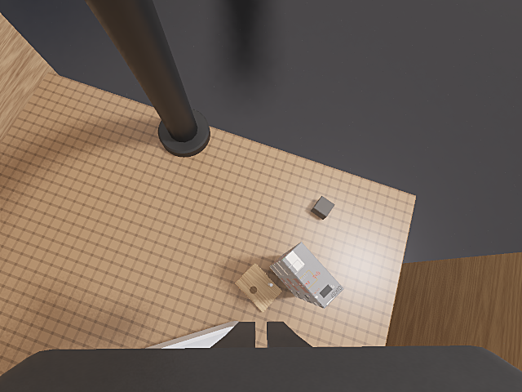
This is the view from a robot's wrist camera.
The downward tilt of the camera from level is 74°.
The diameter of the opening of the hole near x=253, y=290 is 1.2 centimeters.
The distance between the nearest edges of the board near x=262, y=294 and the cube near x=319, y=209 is 12.9 centimeters.
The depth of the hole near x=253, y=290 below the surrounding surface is 0.9 centimeters.
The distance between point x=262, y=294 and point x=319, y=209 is 16.2 centimeters.
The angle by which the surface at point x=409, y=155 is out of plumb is 90°.
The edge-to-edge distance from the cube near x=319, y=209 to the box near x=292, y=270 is 9.0 centimeters.
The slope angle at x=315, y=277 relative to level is 0°.
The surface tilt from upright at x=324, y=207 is 90°.
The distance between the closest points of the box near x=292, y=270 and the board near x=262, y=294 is 1.0 centimeters.
